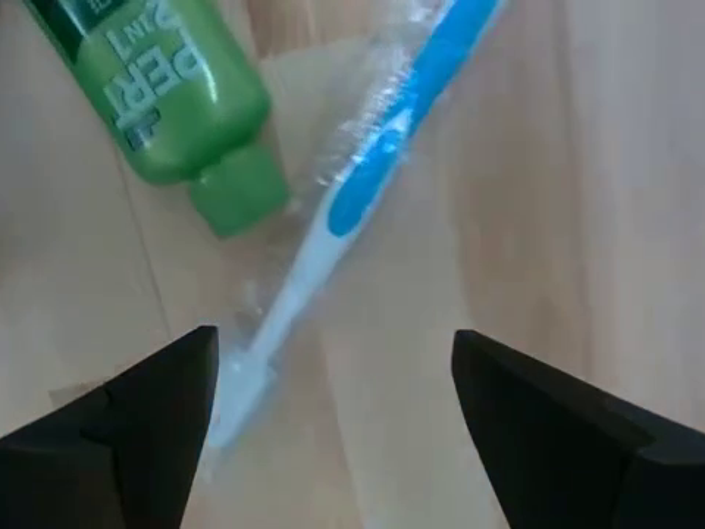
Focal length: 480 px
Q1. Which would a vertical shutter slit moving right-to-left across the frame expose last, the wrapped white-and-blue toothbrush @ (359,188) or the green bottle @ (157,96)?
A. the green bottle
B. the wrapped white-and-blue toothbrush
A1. A. the green bottle

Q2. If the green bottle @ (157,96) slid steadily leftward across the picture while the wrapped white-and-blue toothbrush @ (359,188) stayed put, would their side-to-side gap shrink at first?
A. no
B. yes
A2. A. no

